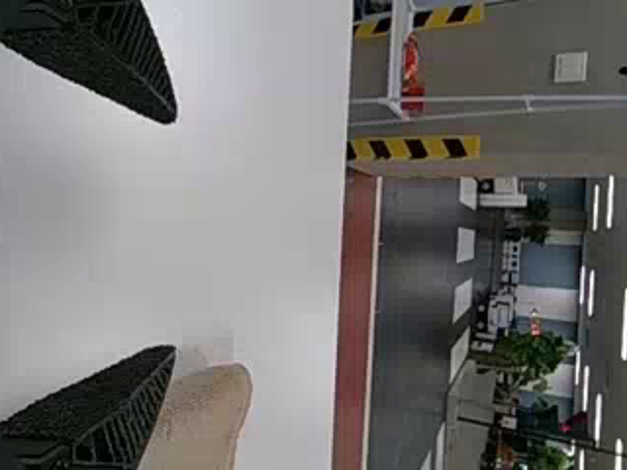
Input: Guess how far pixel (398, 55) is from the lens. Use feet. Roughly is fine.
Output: It's 6 ft away.
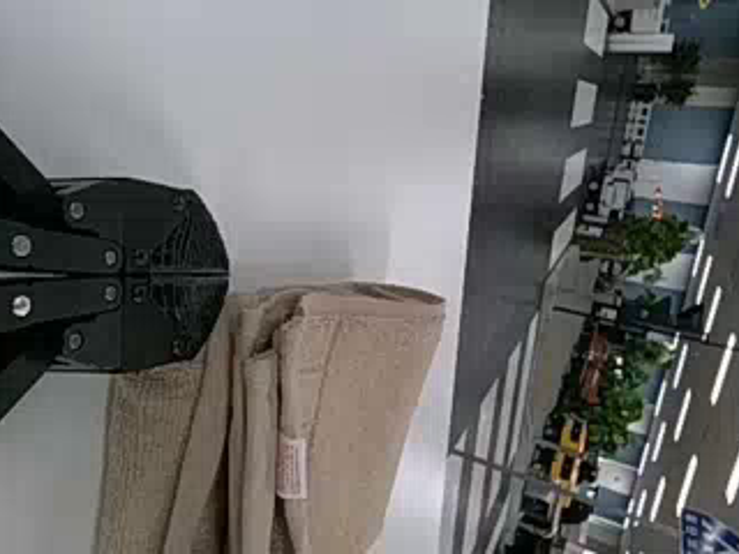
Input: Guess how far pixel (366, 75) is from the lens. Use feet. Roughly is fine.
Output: It's 1 ft away.
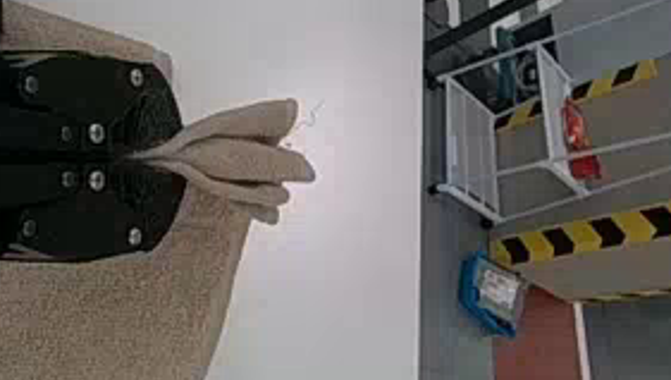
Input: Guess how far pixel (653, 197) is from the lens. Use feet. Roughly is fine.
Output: It's 6 ft away.
